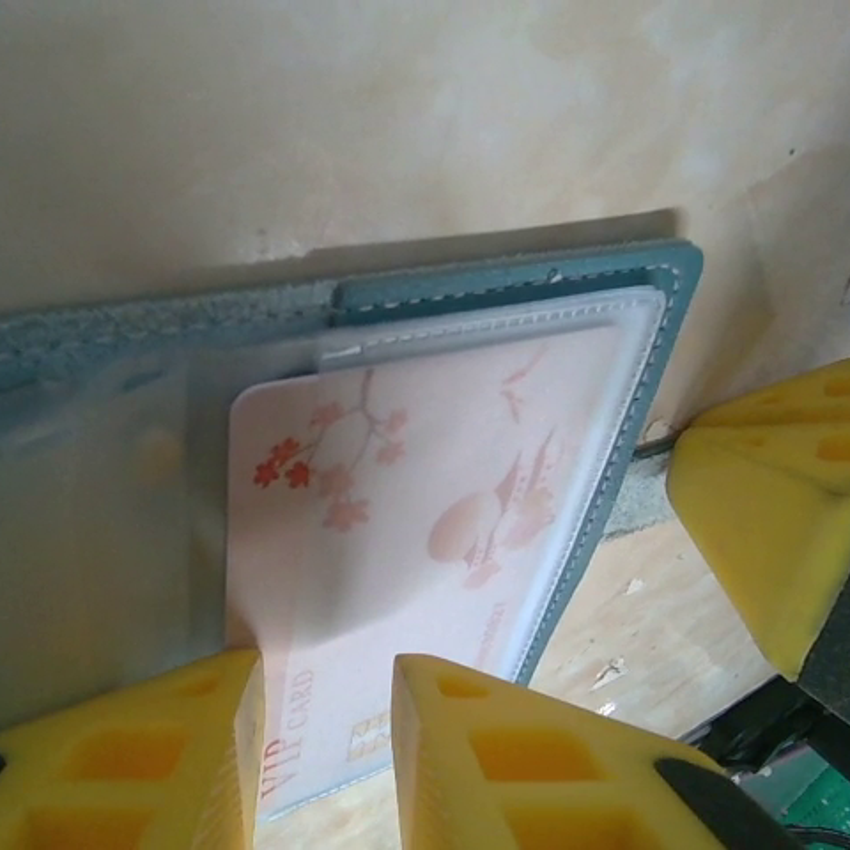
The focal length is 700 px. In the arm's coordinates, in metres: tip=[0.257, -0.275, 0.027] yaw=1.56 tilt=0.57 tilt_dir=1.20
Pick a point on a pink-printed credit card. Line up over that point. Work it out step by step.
Pink-printed credit card: at (408, 494)
Where the gripper would land: (303, 647)
Error right in the picture ≈ 0.016 m
Error up in the picture ≈ 0.022 m
Picture right, in the arm's axes = (cos(yaw), sin(yaw)) = (cos(1.56), sin(1.56)) = (0.011, 1.000)
Picture up, in the arm's axes = (-sin(yaw), cos(yaw)) = (-1.000, 0.011)
Move = error right × picture right + error up × picture up = 0.016 × (0.011, 1.000) + 0.022 × (-1.000, 0.011) = (-0.022, 0.016) m
Target = tip + move = (0.257, -0.275) + (-0.022, 0.016) = (0.235, -0.259) m
Length of the move = √((-0.022)² + 0.016²) = 0.027 m
Lined up to begin with (within 0.02 m)? 0.027 ≥ 0.02, so no
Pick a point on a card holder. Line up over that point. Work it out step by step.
Card holder: at (2, 553)
Where the gripper would land: (303, 647)
Error right in the picture ≈ -0.031 m
Error up in the picture ≈ 0.033 m
Picture right, in the arm's axes = (cos(yaw), sin(yaw)) = (cos(1.56), sin(1.56)) = (0.011, 1.000)
Picture up, in the arm's axes = (-sin(yaw), cos(yaw)) = (-1.000, 0.011)
Move = error right × picture right + error up × picture up = -0.031 × (0.011, 1.000) + 0.033 × (-1.000, 0.011) = (-0.033, -0.031) m
Target = tip + move = (0.257, -0.275) + (-0.033, -0.031) = (0.224, -0.306) m
Length of the move = √((-0.033)² + (-0.031)²) = 0.045 m
Lined up to begin with (within 0.02 m)? 0.045 ≥ 0.02, so no
